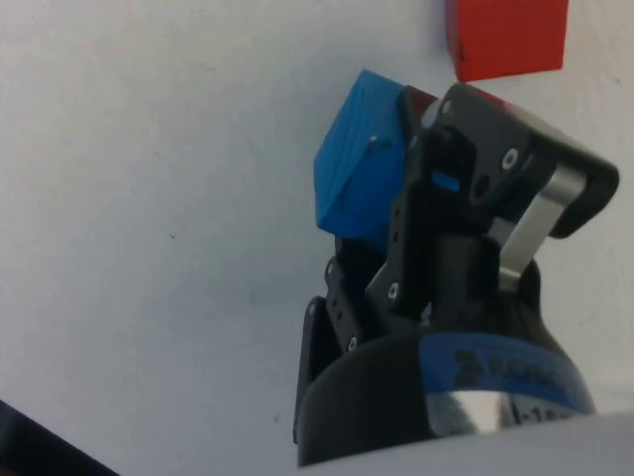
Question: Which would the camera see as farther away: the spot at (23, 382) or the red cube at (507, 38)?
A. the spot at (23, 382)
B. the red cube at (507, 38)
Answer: A

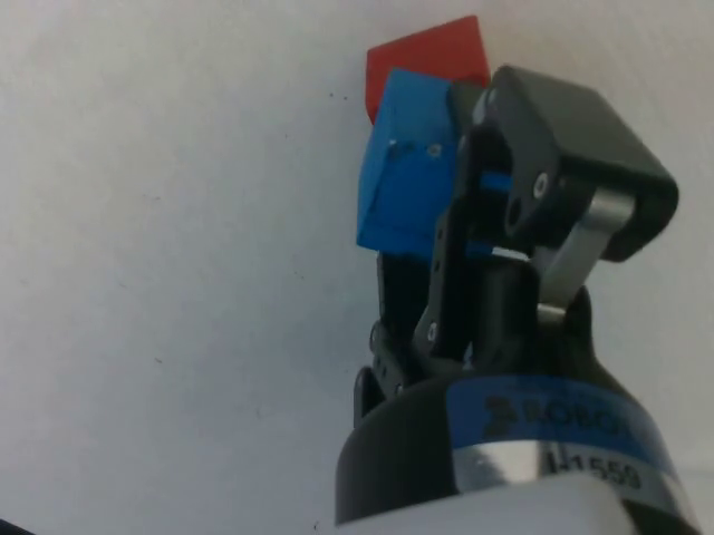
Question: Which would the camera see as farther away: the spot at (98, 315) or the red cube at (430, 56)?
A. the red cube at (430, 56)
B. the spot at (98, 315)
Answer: B

